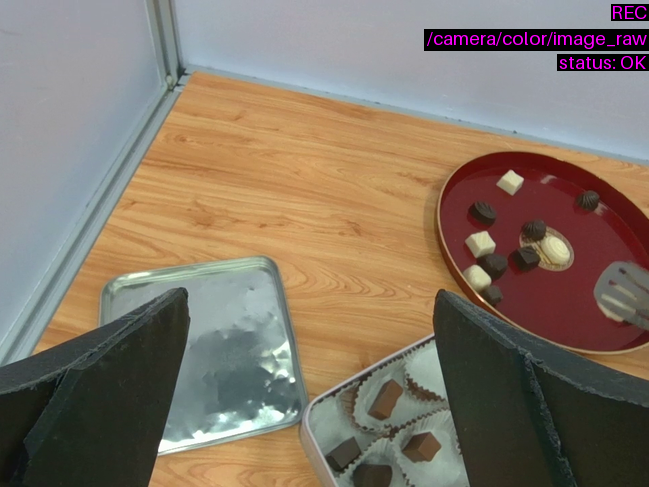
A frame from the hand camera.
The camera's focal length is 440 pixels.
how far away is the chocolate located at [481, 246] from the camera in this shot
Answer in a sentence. The scene depth at the chocolate located at [481, 246] is 0.529 m.
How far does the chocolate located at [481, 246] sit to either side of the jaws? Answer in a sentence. The TCP must translate sideways to align with the chocolate located at [481, 246], by 0.202 m right.
